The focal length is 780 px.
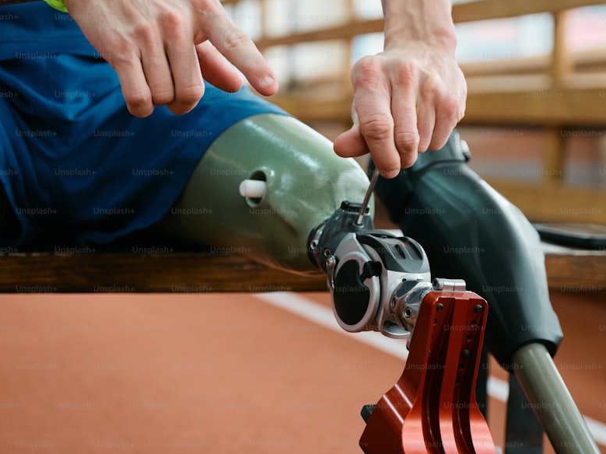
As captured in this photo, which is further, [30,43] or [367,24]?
[367,24]

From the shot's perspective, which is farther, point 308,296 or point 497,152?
point 497,152

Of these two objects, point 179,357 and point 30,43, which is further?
point 179,357

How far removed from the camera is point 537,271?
74 cm

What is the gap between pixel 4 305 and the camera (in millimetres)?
2696

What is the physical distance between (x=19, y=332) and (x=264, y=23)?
3954 millimetres

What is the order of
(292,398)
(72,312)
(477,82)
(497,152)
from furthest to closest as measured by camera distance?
(497,152) > (477,82) > (72,312) > (292,398)

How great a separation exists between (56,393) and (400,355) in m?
0.92

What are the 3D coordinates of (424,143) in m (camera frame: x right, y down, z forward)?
(0.11, -0.07, 0.69)

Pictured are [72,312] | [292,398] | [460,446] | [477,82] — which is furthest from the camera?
[477,82]

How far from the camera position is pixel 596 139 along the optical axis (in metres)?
4.95

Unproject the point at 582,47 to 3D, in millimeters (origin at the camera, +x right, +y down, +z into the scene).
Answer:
(1287, -826, 3603)

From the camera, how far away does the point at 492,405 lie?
5.98 feet

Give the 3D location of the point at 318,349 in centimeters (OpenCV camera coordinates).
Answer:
(4, 35, 223)

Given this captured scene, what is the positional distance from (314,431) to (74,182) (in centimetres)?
91

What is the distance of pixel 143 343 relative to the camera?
2253mm

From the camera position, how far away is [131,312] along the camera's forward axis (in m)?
2.65

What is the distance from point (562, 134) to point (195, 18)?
9.00ft

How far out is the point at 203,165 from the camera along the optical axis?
0.86m

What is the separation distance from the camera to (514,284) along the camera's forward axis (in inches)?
27.9

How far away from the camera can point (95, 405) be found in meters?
1.74

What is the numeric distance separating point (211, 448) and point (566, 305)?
164 centimetres

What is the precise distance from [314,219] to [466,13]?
2992 millimetres
